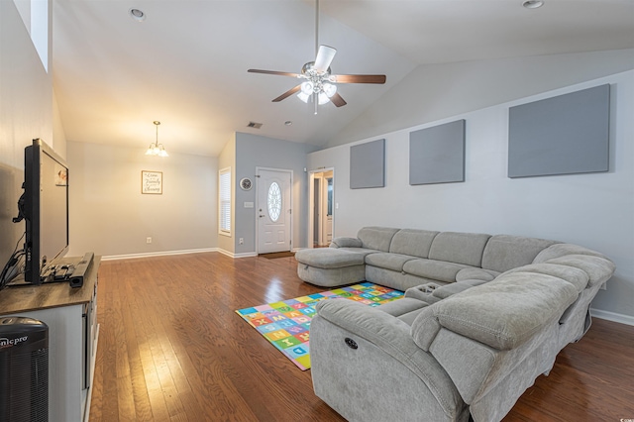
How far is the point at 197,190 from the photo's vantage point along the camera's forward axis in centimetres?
717

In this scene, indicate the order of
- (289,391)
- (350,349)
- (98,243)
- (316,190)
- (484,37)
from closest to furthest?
(350,349), (289,391), (484,37), (98,243), (316,190)

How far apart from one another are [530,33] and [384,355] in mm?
3825

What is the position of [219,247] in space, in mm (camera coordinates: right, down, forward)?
(-2577, 955, 7352)

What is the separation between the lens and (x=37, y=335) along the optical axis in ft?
3.60

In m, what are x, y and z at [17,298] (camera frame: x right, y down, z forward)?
(-1.51, 0.44, 1.40)

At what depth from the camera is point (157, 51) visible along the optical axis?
3.79m

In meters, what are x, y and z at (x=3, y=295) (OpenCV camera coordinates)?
(-1.61, 0.44, 1.43)

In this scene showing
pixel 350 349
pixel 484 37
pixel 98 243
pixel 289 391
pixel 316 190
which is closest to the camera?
pixel 350 349

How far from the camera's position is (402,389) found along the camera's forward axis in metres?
1.23

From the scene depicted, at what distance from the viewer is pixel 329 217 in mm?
8656

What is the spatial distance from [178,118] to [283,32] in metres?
2.83

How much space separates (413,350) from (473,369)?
25 centimetres

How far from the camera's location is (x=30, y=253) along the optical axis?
1.47 m

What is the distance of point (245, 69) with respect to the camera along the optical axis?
4402 mm

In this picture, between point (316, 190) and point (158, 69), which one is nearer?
point (158, 69)

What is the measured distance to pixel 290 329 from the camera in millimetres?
2707

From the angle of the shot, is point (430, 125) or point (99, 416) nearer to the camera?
point (99, 416)

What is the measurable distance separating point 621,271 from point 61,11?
6706 millimetres

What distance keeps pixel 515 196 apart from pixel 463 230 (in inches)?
32.9

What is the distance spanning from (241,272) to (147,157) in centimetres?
387

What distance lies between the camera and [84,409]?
1.56 m

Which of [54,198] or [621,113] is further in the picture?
[621,113]
